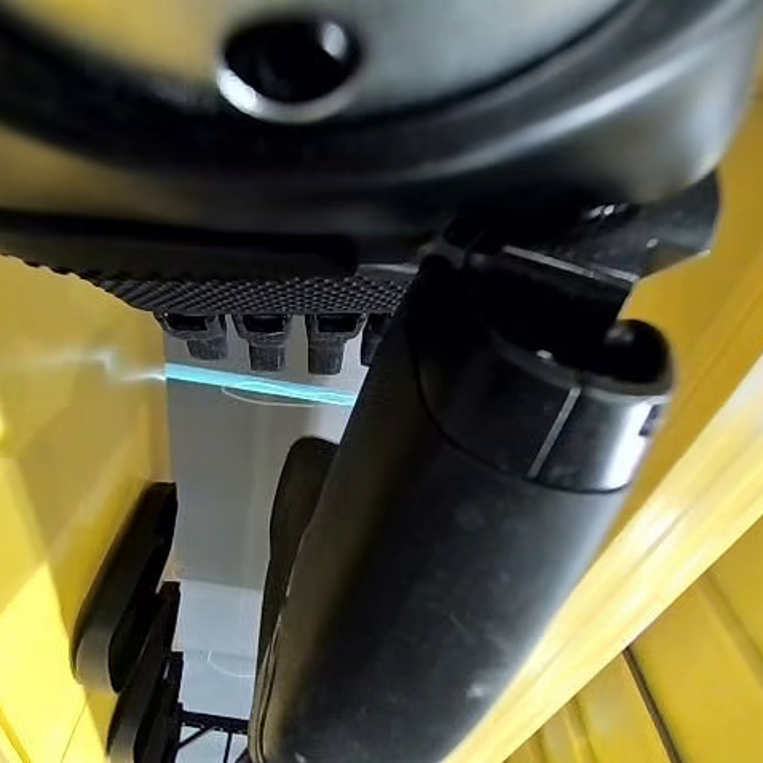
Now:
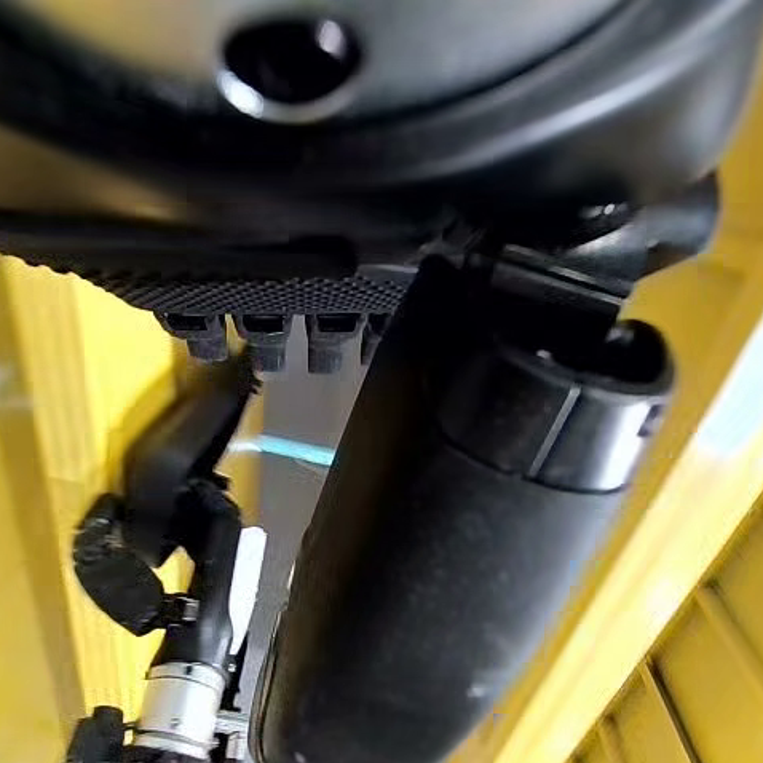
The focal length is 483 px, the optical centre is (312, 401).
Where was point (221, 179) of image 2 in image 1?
on the gripper
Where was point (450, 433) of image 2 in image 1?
on the gripper
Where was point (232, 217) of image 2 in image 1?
on the gripper
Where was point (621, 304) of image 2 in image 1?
on the gripper
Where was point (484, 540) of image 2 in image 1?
on the gripper
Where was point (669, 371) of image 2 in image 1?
on the gripper
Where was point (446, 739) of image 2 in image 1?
on the gripper
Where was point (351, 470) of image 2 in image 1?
on the gripper
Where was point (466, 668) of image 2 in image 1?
on the gripper
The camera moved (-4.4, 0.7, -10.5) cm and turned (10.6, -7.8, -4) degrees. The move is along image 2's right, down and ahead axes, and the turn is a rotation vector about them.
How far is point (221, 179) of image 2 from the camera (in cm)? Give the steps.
In image 1: it moves with the camera, so can't triangulate
Depth: about 6.0 cm
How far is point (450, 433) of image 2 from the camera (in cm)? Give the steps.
In image 1: it moves with the camera, so can't triangulate
Depth: about 6.8 cm
